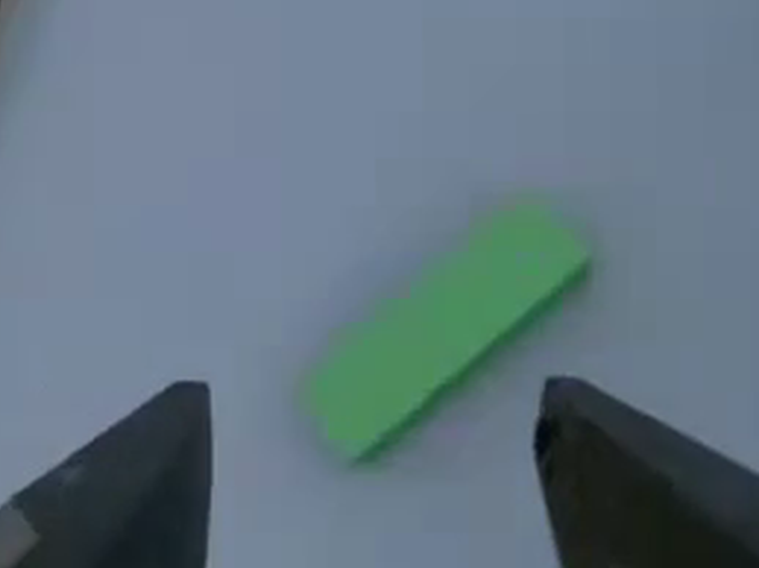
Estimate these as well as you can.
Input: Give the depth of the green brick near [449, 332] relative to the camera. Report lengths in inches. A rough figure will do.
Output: 9 inches or so.
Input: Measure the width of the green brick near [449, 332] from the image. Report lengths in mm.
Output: Around 25 millimeters, I'd say.
